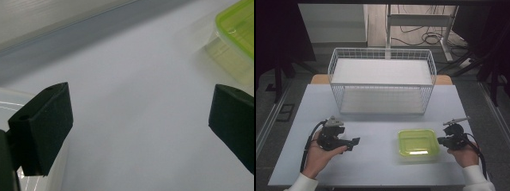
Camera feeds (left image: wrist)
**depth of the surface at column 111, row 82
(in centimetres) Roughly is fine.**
In this image, the depth of the surface at column 111, row 82 is roughly 23 centimetres.

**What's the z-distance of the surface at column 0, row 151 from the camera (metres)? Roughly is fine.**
The surface at column 0, row 151 sits 0.06 metres from the camera.

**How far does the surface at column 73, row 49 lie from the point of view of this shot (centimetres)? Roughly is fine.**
The surface at column 73, row 49 appears at a camera distance of 24 centimetres.

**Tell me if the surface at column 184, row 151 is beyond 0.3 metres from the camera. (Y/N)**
N

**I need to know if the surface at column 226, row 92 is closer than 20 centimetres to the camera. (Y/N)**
Y

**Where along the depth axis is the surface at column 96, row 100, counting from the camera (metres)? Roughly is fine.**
Measured from the camera, the surface at column 96, row 100 is 0.21 metres away.

